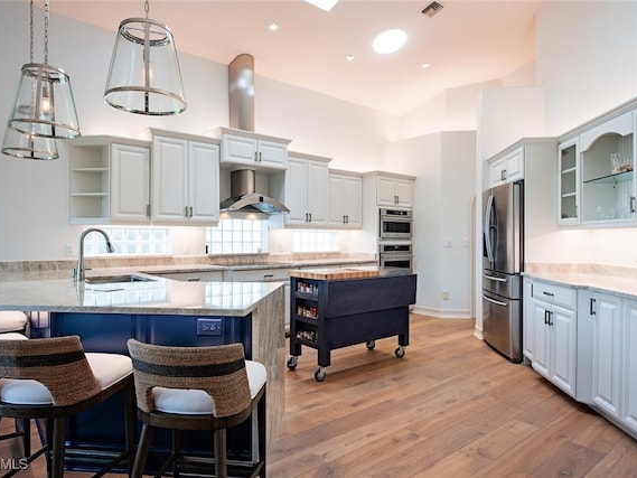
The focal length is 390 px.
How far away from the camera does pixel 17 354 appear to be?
4.36 feet

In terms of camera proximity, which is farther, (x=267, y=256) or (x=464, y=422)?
(x=267, y=256)

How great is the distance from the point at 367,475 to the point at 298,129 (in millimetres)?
4920

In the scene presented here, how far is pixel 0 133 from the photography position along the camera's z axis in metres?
3.62

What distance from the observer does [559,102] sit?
4358 mm

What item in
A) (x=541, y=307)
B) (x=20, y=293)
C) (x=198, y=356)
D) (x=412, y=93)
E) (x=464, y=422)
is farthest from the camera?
(x=412, y=93)

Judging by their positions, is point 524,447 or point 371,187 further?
point 371,187

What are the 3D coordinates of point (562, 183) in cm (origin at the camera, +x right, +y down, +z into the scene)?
(233, -54, 377)

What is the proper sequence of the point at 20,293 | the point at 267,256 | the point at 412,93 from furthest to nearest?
1. the point at 412,93
2. the point at 267,256
3. the point at 20,293

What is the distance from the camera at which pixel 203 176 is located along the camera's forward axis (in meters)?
4.54

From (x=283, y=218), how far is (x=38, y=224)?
2.77 metres

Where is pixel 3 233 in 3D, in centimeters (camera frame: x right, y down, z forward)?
(-302, -5, 364)

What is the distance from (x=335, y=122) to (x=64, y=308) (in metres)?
5.45

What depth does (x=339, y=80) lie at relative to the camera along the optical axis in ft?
19.6

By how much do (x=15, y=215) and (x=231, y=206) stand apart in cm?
213

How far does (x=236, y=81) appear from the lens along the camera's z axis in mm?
5001

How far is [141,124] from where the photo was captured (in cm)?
444

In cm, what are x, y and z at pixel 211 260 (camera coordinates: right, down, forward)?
(-137, 27, 490)

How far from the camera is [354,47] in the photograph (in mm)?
5201

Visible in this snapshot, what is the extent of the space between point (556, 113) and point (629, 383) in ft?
10.2

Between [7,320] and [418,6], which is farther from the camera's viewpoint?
[418,6]

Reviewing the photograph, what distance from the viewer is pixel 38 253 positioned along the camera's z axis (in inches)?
150

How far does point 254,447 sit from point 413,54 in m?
5.38
